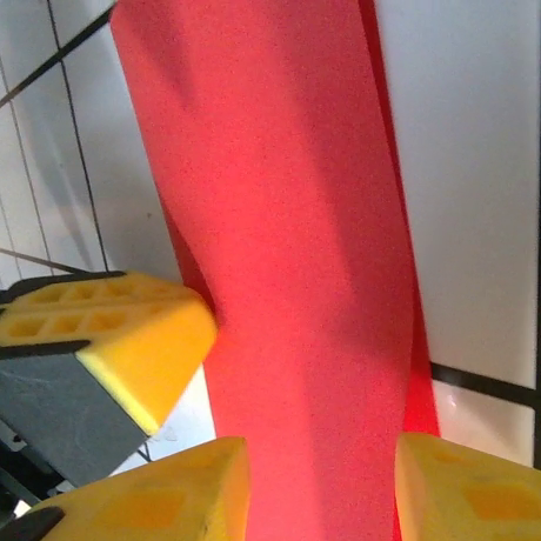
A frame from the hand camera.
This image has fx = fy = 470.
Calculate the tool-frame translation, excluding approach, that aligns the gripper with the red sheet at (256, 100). Left: 1.5 cm, up: 6.3 cm.
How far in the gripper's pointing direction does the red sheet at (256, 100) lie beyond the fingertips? 5.4 cm.
